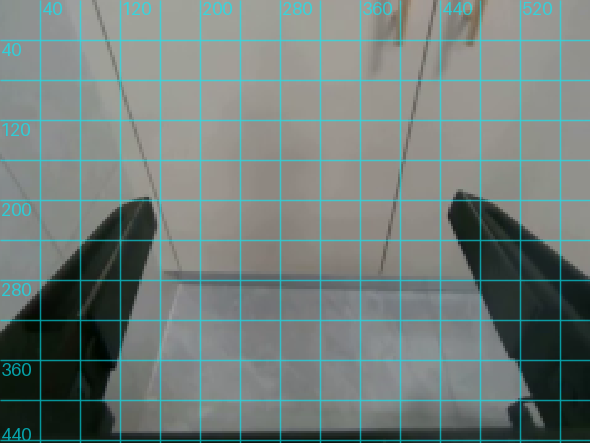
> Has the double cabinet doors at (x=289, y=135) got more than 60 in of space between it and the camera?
No.
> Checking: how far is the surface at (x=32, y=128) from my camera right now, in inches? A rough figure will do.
The surface at (x=32, y=128) sits about 16 in away.
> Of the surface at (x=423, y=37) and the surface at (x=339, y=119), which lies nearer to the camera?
That's the surface at (x=423, y=37).
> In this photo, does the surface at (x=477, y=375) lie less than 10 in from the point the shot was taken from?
No.
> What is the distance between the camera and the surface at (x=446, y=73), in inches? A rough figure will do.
It's roughly 20 in from the lens.
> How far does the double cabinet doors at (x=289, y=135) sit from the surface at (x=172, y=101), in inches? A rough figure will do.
About 7 in.
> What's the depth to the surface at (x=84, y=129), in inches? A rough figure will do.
About 19 in.
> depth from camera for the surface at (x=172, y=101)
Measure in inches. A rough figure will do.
Around 21 in.
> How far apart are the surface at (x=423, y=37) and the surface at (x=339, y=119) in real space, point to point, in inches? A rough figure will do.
Approximately 6 in.
